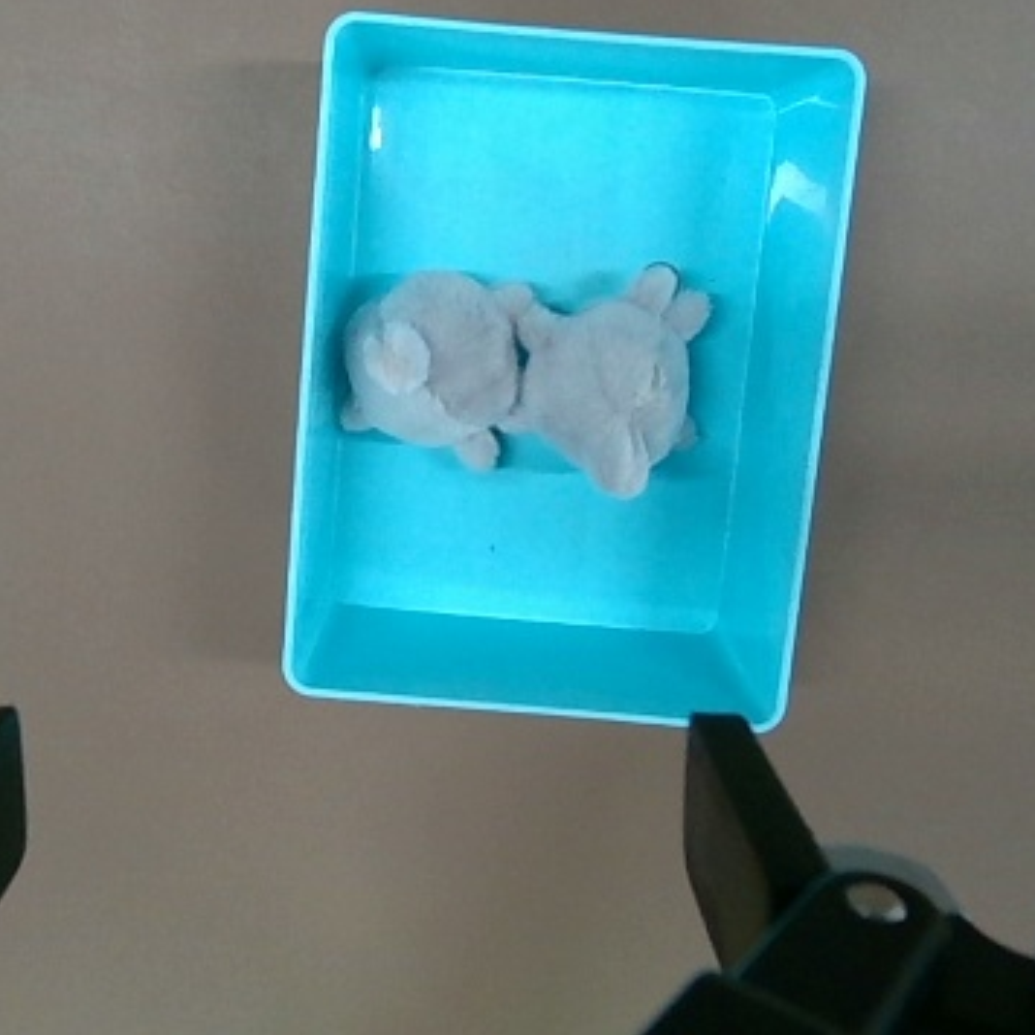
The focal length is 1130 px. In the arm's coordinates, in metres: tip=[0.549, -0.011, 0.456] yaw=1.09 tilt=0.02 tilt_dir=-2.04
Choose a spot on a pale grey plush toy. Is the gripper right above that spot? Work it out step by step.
Pale grey plush toy: at (606, 367)
Going straight down, the gripper lands at: (424, 407)
Offset right in the image: about 0.088 m
Offset up in the image: about 0.019 m
Image right, in the arm's axes = (cos(yaw), sin(yaw)) = (cos(1.09), sin(1.09)) = (0.462, 0.887)
Image up, in the arm's axes = (-sin(yaw), cos(yaw)) = (-0.887, 0.462)
Move = offset right * image right + offset up * image up = 0.088 * (0.462, 0.887) + 0.019 * (-0.887, 0.462) = (0.024, 0.087) m
Target = tip + move = (0.549, -0.011) + (0.024, 0.087) = (0.573, 0.076) m
Length of the move = sqrt(0.024^2 + 0.087^2) = 0.090 m
Lined up (within 0.02 m)? 0.090 >= 0.02, so no
